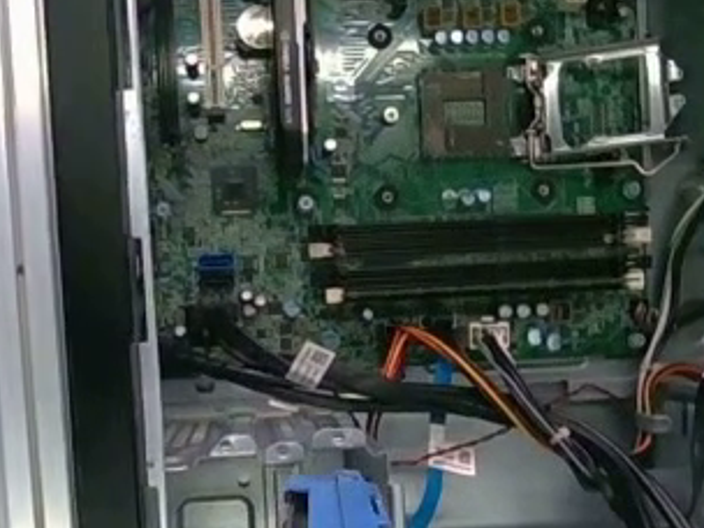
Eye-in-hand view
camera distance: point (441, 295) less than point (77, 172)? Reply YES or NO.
NO
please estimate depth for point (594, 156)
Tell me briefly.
Point (594, 156) has a depth from the camera of 17.9 inches.
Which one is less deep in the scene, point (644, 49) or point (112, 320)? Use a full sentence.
Weighing point (644, 49) against point (112, 320) for camera distance, the nearer is point (112, 320).
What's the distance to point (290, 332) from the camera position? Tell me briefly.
Judging by eye, point (290, 332) is 16.9 inches from the camera.
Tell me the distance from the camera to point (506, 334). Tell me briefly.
The distance from the camera to point (506, 334) is 16.6 inches.
